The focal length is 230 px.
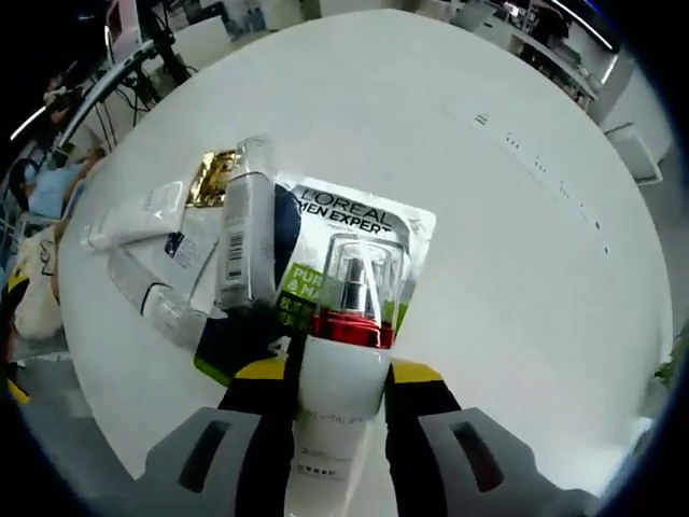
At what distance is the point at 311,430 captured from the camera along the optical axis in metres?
0.080

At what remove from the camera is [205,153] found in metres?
0.185

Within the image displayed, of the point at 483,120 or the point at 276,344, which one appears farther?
the point at 483,120

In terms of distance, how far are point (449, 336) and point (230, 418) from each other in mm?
126

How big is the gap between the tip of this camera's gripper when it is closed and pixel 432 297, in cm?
5.6

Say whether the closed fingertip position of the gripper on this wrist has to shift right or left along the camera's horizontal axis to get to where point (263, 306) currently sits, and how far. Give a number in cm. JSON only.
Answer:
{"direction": "left", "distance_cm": 5.3}

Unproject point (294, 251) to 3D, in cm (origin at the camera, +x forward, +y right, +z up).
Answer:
(14.1, -2.9, 0.5)

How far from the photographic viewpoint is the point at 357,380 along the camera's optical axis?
3.34 inches

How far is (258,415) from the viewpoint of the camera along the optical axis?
60mm

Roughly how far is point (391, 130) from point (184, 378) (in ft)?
0.870

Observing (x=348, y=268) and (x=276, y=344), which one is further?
(x=276, y=344)

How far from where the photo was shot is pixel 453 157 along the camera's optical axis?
16.5cm

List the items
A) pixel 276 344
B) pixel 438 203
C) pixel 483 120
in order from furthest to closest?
pixel 483 120, pixel 438 203, pixel 276 344

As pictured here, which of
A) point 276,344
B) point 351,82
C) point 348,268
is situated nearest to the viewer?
point 348,268

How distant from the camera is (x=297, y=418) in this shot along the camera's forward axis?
0.084 m

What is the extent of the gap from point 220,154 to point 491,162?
0.255 m

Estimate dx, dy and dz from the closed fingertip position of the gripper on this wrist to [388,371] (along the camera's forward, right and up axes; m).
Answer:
(-0.034, 0.010, 0.005)

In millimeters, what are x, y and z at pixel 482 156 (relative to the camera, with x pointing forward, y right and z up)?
(166, 132, 96)

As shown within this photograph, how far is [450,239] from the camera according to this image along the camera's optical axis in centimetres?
14.4

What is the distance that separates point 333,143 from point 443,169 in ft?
0.306

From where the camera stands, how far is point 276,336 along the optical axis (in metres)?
0.127

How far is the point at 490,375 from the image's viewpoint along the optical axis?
11.5 cm

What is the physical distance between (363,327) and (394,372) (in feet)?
0.082

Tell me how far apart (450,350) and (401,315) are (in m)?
0.041

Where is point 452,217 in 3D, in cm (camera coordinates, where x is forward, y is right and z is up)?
(14.9, 8.1, 3.1)

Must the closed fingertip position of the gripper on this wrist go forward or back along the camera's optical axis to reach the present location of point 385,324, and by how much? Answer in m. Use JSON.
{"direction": "back", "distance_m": 0.031}

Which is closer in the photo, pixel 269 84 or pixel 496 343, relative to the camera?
pixel 496 343
